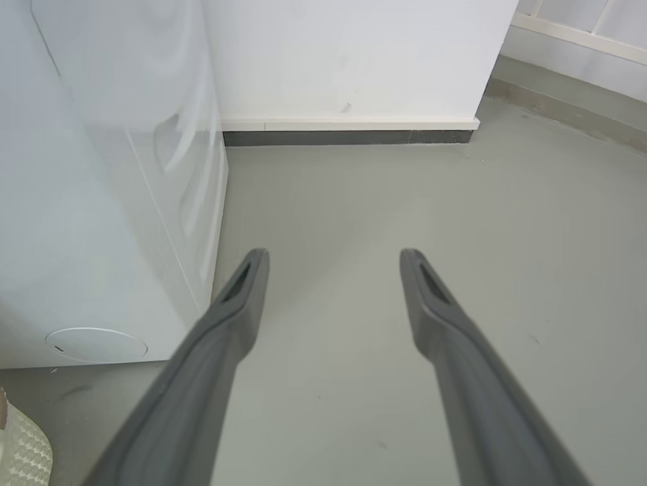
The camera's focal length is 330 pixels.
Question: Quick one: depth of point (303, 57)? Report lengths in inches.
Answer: Approximately 29.3 in.

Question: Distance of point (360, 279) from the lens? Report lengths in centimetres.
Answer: Approximately 62.3 cm.

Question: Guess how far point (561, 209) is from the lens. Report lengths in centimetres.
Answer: Approximately 78.2 cm.

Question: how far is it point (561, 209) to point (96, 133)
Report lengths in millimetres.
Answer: Approximately 916 mm.

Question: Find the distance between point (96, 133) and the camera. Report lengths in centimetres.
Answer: Approximately 22.6 cm.

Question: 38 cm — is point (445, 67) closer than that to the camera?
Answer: No.

